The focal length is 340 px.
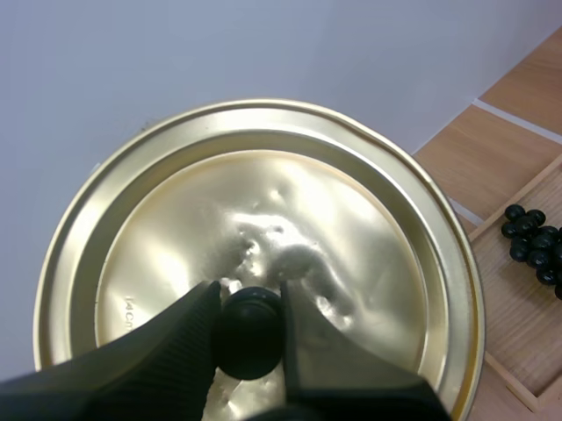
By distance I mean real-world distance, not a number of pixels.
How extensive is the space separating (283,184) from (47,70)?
170 millimetres

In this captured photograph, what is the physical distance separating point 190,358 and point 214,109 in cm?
9.6

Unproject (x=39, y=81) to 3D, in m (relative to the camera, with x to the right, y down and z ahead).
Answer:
(-0.150, -0.078, 0.204)

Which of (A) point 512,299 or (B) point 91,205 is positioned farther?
(A) point 512,299

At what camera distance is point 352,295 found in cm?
14.0

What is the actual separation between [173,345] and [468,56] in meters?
0.524

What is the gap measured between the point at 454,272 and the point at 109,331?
0.143 m

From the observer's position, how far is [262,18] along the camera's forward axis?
0.263 metres

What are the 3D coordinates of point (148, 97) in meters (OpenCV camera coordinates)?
(-0.101, -0.082, 0.249)

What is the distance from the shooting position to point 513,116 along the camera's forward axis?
50.2 centimetres

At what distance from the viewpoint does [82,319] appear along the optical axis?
0.139m

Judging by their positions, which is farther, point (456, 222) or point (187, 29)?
point (187, 29)

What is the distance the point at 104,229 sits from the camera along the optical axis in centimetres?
14.1

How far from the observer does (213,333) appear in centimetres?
11.2

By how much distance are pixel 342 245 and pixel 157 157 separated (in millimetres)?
85

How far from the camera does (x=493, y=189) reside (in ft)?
1.507

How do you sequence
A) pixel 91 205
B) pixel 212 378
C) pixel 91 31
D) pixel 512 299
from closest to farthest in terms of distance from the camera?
pixel 212 378 → pixel 91 205 → pixel 91 31 → pixel 512 299

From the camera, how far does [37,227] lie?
25.8 centimetres

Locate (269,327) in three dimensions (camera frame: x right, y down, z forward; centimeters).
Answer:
(-0.6, 3.9, 11.2)

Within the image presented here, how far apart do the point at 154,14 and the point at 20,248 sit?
0.660ft

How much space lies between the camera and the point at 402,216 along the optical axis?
0.139m

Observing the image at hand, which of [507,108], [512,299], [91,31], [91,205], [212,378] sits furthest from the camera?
[507,108]

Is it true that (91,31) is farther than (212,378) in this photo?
Yes
